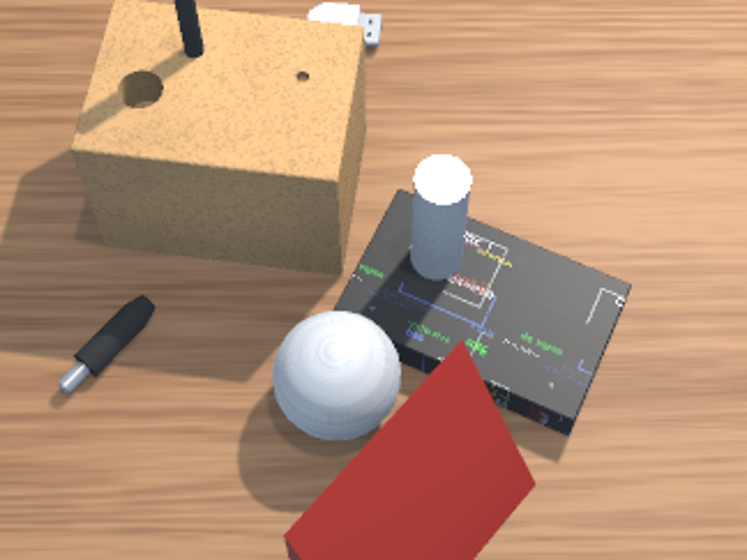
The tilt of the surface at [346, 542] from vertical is 29 degrees.
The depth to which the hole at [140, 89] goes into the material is 0.019 meters.
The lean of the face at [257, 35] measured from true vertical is 90 degrees.
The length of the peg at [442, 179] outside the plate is 0.056 meters.
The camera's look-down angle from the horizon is 65 degrees.
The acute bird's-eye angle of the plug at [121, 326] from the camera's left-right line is 51 degrees.
